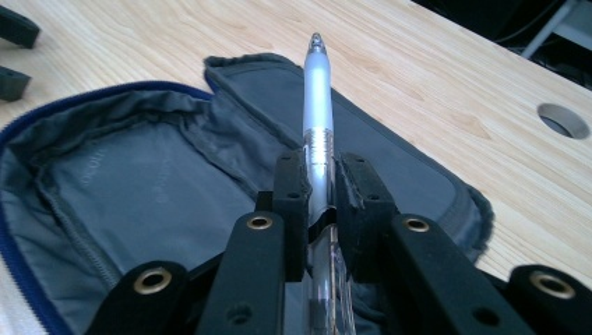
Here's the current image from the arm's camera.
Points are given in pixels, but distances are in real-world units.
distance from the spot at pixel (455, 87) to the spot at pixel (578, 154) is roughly 0.12 metres
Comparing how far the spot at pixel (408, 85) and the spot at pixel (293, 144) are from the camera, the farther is the spot at pixel (408, 85).
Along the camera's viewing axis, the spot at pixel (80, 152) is 0.19 metres out.
